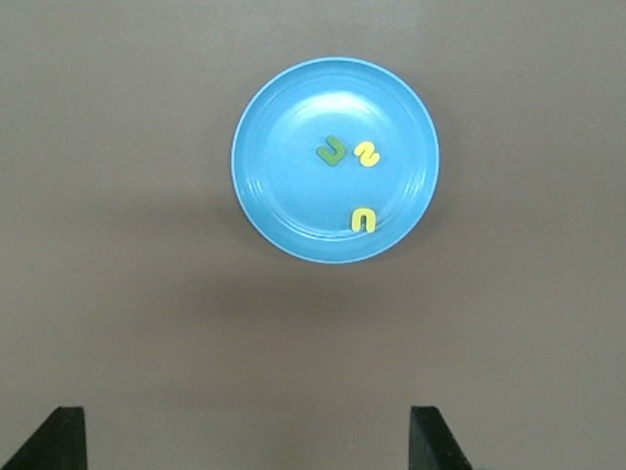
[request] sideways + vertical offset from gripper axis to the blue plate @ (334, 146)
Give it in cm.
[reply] To center the blue plate @ (334, 146) on the tool axis, the gripper moves 5.9 centimeters to the right and 9.1 centimeters up.
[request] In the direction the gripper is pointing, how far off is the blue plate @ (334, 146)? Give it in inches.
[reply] Something like 15.1 inches.
